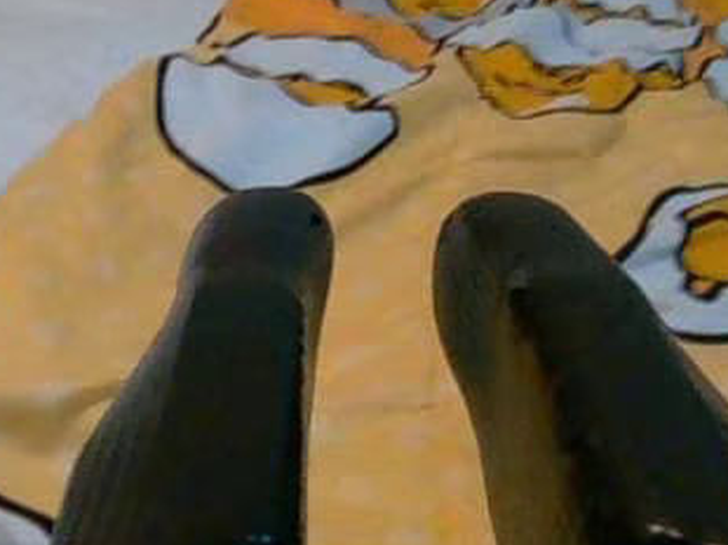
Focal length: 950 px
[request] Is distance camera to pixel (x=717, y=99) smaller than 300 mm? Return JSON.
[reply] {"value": false}
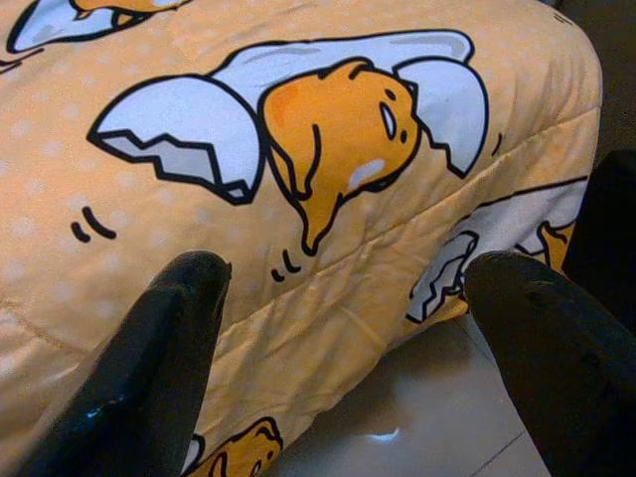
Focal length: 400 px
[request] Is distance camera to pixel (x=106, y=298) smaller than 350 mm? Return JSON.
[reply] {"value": true}
